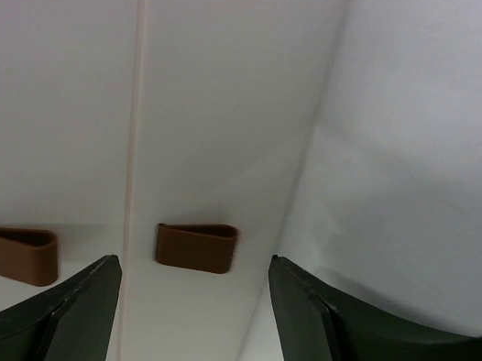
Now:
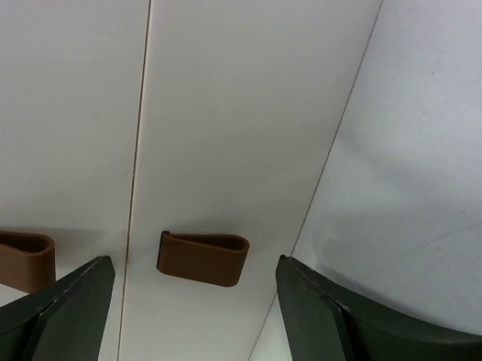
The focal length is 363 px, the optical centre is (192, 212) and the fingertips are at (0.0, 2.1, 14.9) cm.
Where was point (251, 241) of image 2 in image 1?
[241, 229]
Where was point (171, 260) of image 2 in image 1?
[167, 250]
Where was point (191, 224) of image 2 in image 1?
[184, 215]
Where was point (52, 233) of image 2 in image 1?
[55, 228]
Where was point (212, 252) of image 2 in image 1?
[205, 241]
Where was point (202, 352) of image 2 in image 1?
[200, 340]
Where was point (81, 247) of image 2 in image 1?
[82, 240]
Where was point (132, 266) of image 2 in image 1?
[131, 257]
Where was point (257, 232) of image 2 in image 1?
[246, 219]
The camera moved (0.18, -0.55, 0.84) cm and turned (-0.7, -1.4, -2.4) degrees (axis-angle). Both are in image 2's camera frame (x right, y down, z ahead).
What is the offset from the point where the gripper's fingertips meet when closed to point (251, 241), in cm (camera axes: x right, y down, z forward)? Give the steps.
Match in image 1: (241, 229)
Lens distortion: small
With the camera's turn undone = (241, 229) rotated by (0.7, 1.4, 2.4) degrees = (249, 227)
Disparity in y = 227 - 241 = -14 px
Pixels from centre = 227 - 212 = 15 px
Depth = (focal length × move down - pixels from centre × move ahead) / disparity = (363 × (-0.55) - 15 × 0.84) / (-14) = (-199.65 - 12.6) / (-14) = -212.25 / (-14) = 15.2 cm
Right of the camera = (x - centre x) × depth / focal length = (251 - 192) × 15.2 / 363 = 2.5 cm
Down from the camera = (y - centre y) × depth / focal length = (241 - 212) × 15.2 / 363 = 1.2 cm
From the fingertips = (right, down, depth) - fingertips = (2.5, 1.2, 15.2) - (0.0, 2.1, 14.9) = (2.5, -0.9, 0.3) cm
Between the fingers? maybe
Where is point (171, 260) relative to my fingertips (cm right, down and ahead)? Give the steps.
Match in image 1: (167, 250)
Lens distortion: small
With the camera's turn undone = (167, 250) rotated by (0.7, 1.4, 2.4) degrees = (174, 245)
Disparity in y = 245 - 260 = -15 px
Pixels from centre = 245 - 212 = 33 px
Depth = (focal length × move down - pixels from centre × move ahead) / disparity = (363 × (-0.55) - 33 × 0.84) / (-15) = (-199.65 - 27.72) / (-15) = -227.37 / (-15) = 15.2 cm
Right of the camera = (x - centre x) × depth / focal length = (171 - 192) × 15.2 / 363 = -0.9 cm
Down from the camera = (y - centre y) × depth / focal length = (260 - 212) × 15.2 / 363 = 2.0 cm
From the fingertips = (right, down, depth) - fingertips = (-0.9, 2.0, 15.2) - (0.0, 2.1, 14.9) = (-0.9, -0.1, 0.3) cm
Between the fingers? yes
